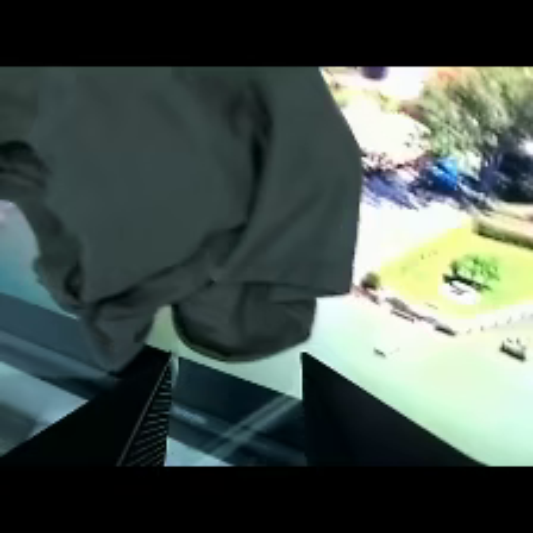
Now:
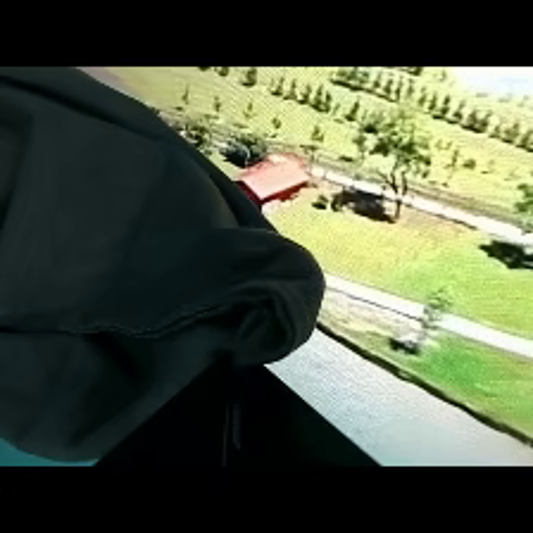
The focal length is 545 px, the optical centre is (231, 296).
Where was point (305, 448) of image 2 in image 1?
on the gripper
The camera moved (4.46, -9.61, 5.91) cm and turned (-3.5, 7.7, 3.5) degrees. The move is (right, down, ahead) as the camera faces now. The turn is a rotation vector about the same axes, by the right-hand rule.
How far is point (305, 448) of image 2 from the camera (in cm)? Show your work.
In image 1: it moves with the camera, so can't triangulate
Depth by eye: about 12.9 cm
